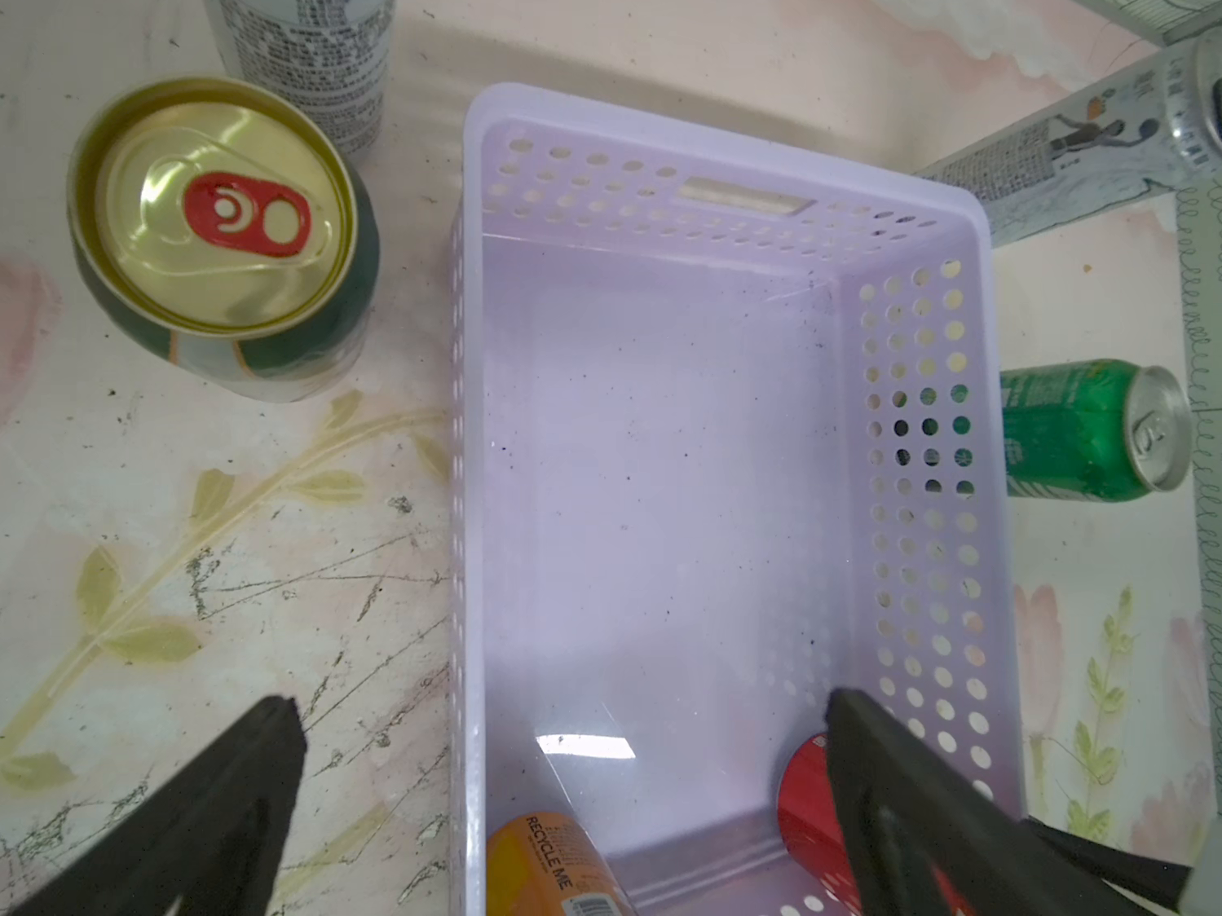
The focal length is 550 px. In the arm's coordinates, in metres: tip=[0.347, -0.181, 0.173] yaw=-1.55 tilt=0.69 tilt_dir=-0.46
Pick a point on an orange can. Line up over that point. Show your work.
Orange can: at (548, 873)
Going straight down, the gripper lands at: (471, 627)
Error right in the image ≈ 0.039 m
Error up in the image ≈ -0.095 m
Image right, in the arm's axes = (cos(yaw), sin(yaw)) = (cos(-1.55), sin(-1.55)) = (0.021, -1.000)
Image up, in the arm's axes = (-sin(yaw), cos(yaw)) = (1.000, 0.021)
Move = error right × image right + error up × image up = 0.039 × (0.021, -1.000) + (-0.095) × (1.000, 0.021) = (-0.094, -0.041) m
Goal = tip + move = (0.347, -0.181) + (-0.094, -0.041) = (0.253, -0.222) m
Length of the move = √((-0.094)² + (-0.041)²) = 0.103 m
Lined up to begin with (within 0.02 m)? 0.103 ≥ 0.02, so no
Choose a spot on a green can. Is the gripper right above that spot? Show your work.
Green can: at (1096, 421)
Going straight down, the gripper lands at: (471, 627)
Error right in the image ≈ 0.280 m
Error up in the image ≈ 0.067 m
Image right, in the arm's axes = (cos(yaw), sin(yaw)) = (cos(-1.55), sin(-1.55)) = (0.021, -1.000)
Image up, in the arm's axes = (-sin(yaw), cos(yaw)) = (1.000, 0.021)
Move = error right × image right + error up × image up = 0.280 × (0.021, -1.000) + 0.067 × (1.000, 0.021) = (0.073, -0.279) m
Goal = tip + move = (0.347, -0.181) + (0.073, -0.279) = (0.420, -0.460) m
Length of the move = √(0.073² + (-0.279)²) = 0.288 m
Lined up (within 0.02 m)? 0.288 ≥ 0.02, so no
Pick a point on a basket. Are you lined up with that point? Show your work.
Basket: at (732, 482)
Going straight down, the gripper lands at: (471, 627)
Error right in the image ≈ 0.159 m
Error up in the image ≈ 0.043 m
Image right, in the arm's axes = (cos(yaw), sin(yaw)) = (cos(-1.55), sin(-1.55)) = (0.021, -1.000)
Image up, in the arm's axes = (-sin(yaw), cos(yaw)) = (1.000, 0.021)
Move = error right × image right + error up × image up = 0.159 × (0.021, -1.000) + 0.043 × (1.000, 0.021) = (0.046, -0.158) m
Goal = tip + move = (0.347, -0.181) + (0.046, -0.158) = (0.393, -0.339) m
Length of the move = √(0.046² + (-0.158)²) = 0.165 m
Lined up (within 0.02 m)? 0.165 ≥ 0.02, so no
